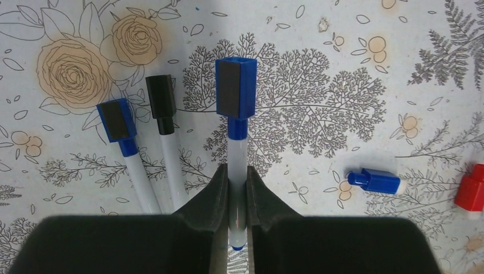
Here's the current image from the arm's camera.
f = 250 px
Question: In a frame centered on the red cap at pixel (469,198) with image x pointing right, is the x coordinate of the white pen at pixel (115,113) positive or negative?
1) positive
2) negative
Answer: 2

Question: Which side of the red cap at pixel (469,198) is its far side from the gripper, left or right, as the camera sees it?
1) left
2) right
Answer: 2

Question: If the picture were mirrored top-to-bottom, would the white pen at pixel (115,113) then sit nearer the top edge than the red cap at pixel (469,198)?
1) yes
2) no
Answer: 2

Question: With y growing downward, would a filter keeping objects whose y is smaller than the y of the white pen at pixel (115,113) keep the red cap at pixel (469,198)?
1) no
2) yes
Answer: 1

